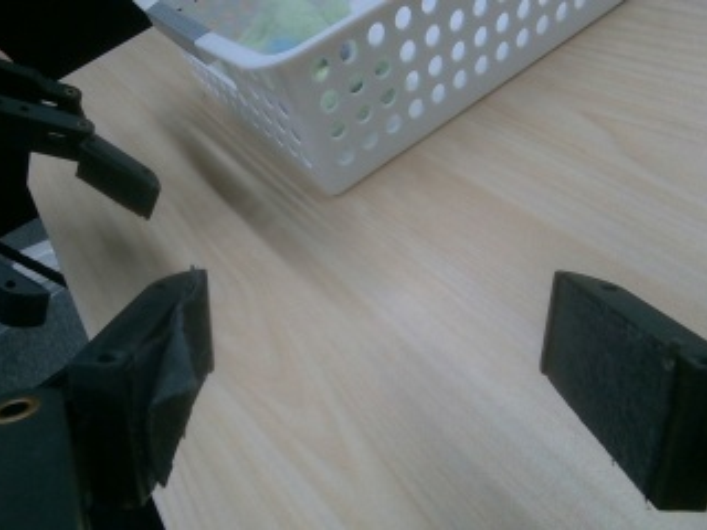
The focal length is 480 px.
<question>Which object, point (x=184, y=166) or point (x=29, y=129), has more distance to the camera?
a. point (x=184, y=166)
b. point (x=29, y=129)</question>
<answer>a. point (x=184, y=166)</answer>
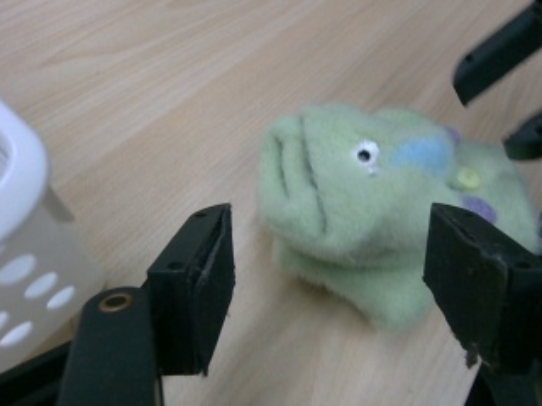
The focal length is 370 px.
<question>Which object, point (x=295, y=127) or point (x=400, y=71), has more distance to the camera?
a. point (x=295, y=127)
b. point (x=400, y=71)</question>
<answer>b. point (x=400, y=71)</answer>
